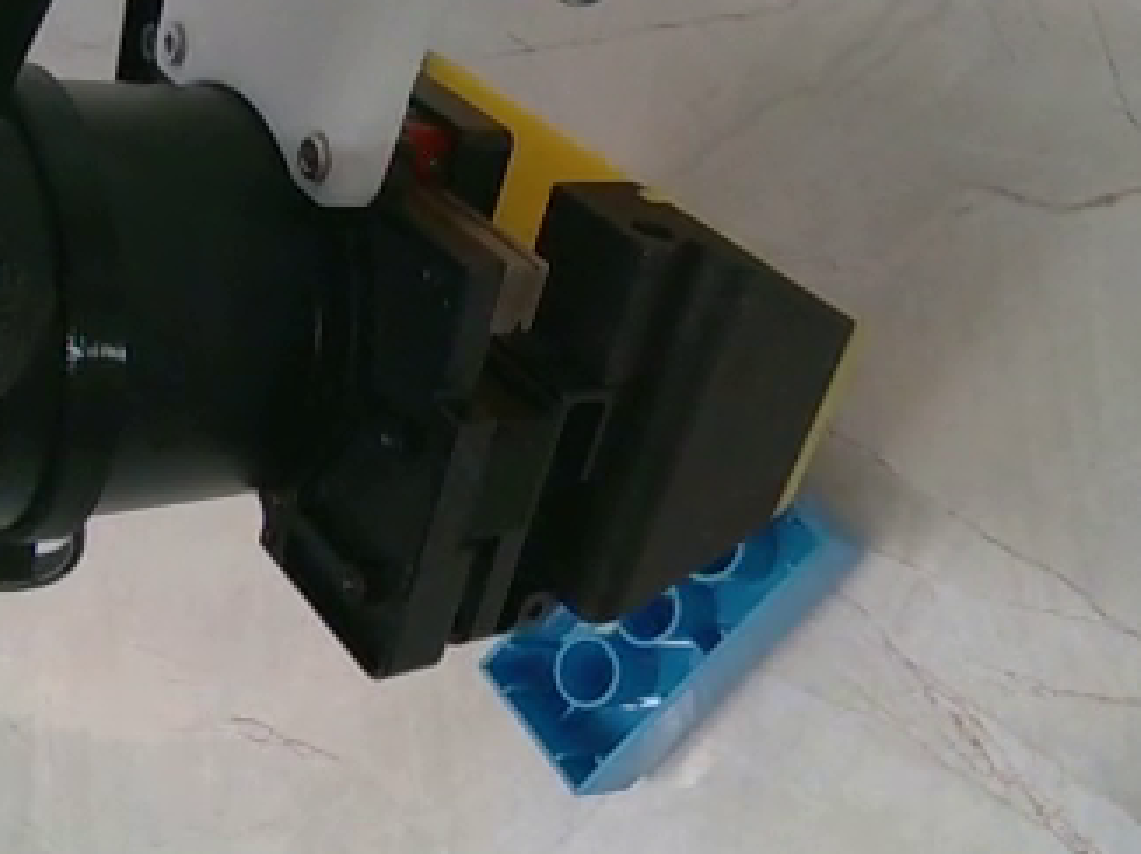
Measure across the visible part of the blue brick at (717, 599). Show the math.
Actual size ≈ 6.5 cm
Edge pixels: (536, 736), (825, 519)
Size in the image = √((825 − 536)² + (736 − 519)²) = 361 px
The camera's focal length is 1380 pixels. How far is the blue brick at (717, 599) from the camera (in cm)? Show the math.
Distance from the camera = focal length × actual size / size in the image = 1380 × 6.5 / 361 = 24.8 cm
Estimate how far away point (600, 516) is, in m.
0.190
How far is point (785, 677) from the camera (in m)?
0.247
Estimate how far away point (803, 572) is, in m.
0.234
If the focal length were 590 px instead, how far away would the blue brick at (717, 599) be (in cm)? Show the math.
Distance from the camera = focal length × actual size / size in the image = 590 × 6.5 / 361 = 10.6 cm
